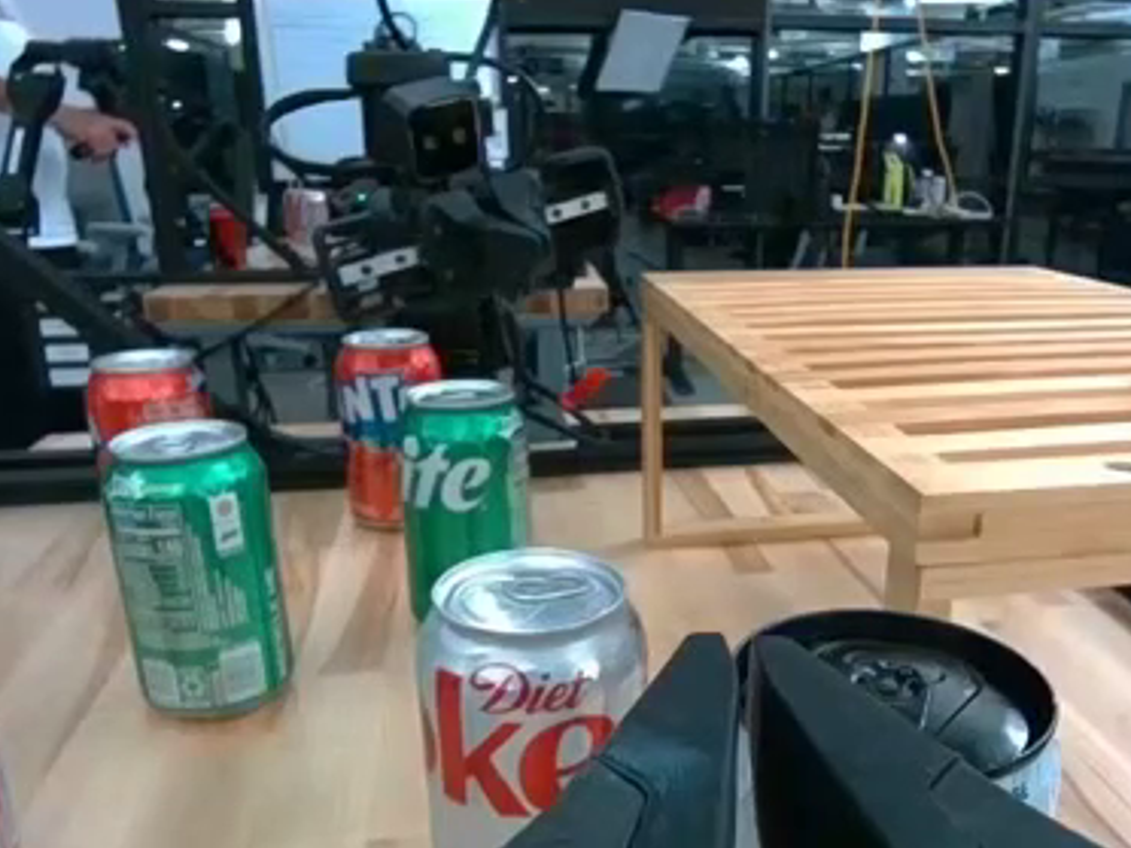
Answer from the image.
**Question:** which one closer to camera, the green can at (190, 509) or the silver-topped can at (533, 633)?
**Answer:** silver-topped can

**Question:** How long is the green can at (190, 509) physically? In millimetres, please. Digits only.
**Answer:** 132

**Question:** Estimate how far from the lens the red can at (384, 363) is. In millimetres, please. Digits only.
**Answer:** 622

